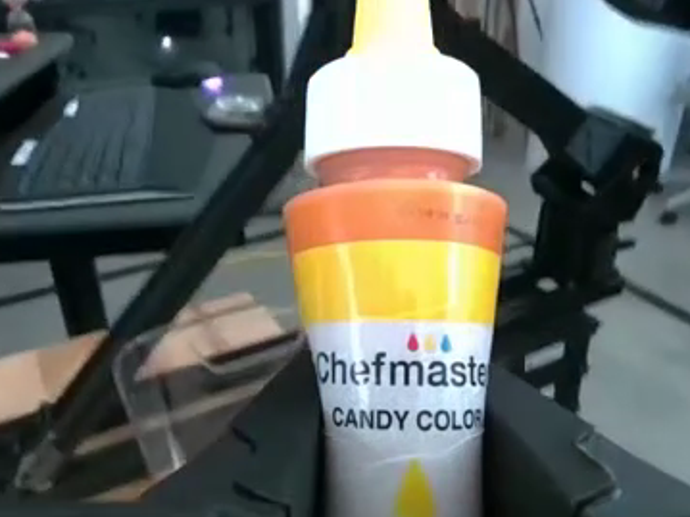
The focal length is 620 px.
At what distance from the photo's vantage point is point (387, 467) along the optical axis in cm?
7.8

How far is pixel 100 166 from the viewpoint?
2.037 ft

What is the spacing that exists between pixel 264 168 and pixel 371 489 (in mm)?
266

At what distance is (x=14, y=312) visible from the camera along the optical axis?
1.955 metres

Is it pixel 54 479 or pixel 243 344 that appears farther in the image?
pixel 243 344

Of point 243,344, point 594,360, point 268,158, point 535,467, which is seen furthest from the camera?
point 594,360

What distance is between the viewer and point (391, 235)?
80 millimetres

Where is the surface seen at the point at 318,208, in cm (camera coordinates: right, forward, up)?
(-0.4, 8.4, 0.7)

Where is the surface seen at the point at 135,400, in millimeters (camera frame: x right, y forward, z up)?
(-106, 309, -72)

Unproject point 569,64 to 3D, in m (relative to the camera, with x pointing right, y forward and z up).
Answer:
(1.090, 3.055, 0.941)

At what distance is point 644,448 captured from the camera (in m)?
1.450

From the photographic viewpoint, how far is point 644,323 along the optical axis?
192.4 cm

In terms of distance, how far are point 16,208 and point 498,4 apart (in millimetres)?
3287

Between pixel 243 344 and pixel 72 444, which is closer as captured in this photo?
pixel 72 444

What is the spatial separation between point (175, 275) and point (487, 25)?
3393mm

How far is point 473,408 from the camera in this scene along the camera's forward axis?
83 millimetres

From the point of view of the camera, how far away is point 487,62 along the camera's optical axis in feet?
1.507

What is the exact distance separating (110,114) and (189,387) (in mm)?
512

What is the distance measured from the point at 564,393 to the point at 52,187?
0.504 meters

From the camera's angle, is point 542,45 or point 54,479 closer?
point 54,479

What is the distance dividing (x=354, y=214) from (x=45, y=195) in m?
0.562

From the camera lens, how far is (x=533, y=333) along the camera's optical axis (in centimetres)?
50.6

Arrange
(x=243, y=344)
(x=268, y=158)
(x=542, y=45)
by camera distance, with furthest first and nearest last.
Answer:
(x=542, y=45) → (x=243, y=344) → (x=268, y=158)
